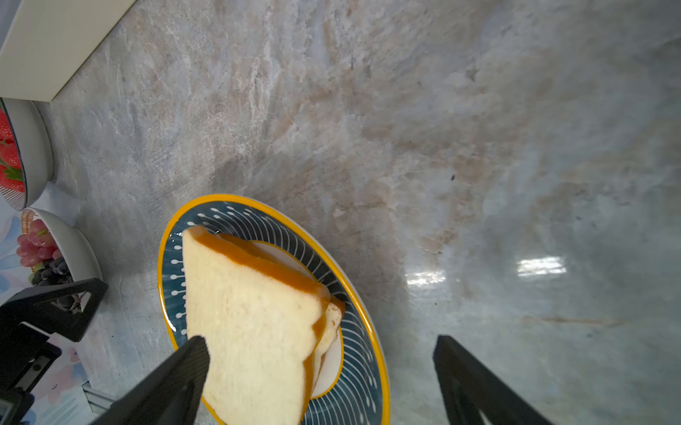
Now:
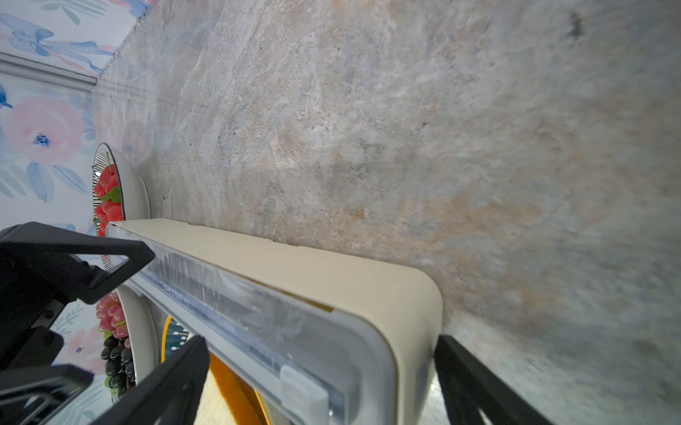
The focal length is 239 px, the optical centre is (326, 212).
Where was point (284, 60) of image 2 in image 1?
out of view
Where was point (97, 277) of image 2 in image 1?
moved
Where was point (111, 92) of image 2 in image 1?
out of view
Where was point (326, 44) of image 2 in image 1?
out of view
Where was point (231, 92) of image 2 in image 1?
out of view
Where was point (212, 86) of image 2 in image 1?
out of view
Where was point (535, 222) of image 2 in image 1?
out of view
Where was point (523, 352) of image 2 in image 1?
out of view
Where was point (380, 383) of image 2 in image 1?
out of view
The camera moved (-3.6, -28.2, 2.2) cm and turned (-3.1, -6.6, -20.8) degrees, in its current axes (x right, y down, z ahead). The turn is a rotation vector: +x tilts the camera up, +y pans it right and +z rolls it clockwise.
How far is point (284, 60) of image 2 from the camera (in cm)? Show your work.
Match in image 1: out of view, so can't triangulate
Depth by eye ≈ 16.9 cm
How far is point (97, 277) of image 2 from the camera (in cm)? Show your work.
Match in image 1: it moved, so can't triangulate
Depth by eye ≈ 17.5 cm
